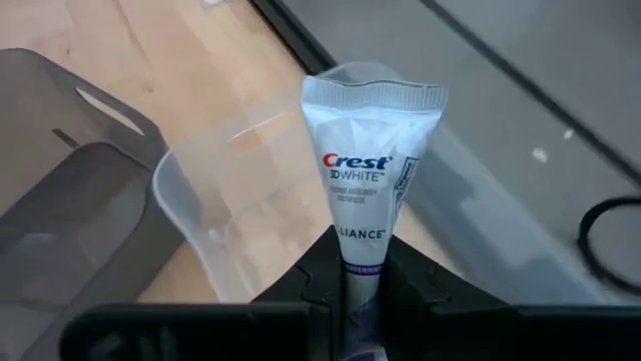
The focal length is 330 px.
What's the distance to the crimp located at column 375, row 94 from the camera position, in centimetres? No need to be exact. Around 8 cm.
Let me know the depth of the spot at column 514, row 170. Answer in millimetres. I'd say 1016 mm.
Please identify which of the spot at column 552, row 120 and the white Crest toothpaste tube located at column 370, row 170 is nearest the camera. The white Crest toothpaste tube located at column 370, row 170, by the look of it.
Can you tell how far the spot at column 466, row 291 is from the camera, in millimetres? 62 mm.
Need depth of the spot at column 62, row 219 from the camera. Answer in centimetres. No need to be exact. It's about 23 cm away.
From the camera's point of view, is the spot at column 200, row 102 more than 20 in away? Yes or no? no
